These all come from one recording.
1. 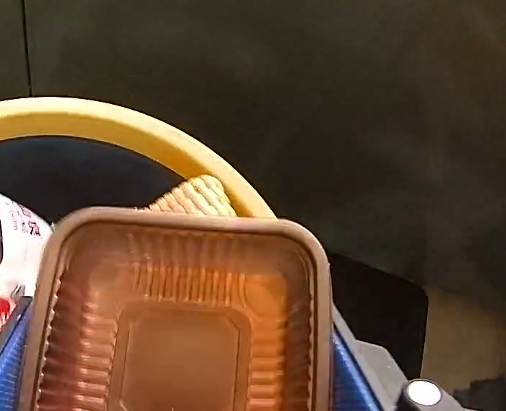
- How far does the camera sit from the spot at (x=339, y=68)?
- around 467 mm
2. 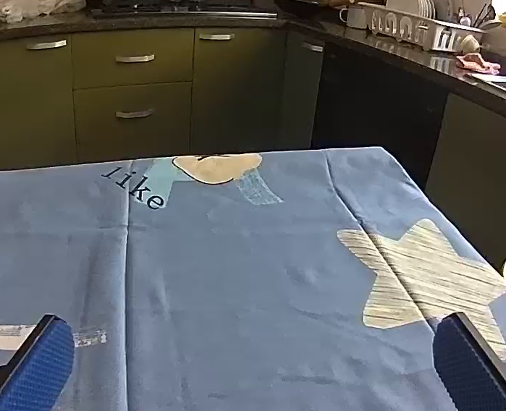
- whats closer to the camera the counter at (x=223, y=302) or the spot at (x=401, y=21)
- the counter at (x=223, y=302)
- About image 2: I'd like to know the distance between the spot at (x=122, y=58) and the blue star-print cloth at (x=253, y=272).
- around 1327 mm
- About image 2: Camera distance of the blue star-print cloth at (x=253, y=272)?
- around 422 mm
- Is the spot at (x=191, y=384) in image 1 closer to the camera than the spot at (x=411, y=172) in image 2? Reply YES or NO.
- YES
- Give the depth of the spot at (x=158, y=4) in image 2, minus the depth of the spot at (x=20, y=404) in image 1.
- 1563 mm
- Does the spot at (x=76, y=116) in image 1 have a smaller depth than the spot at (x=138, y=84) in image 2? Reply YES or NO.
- YES
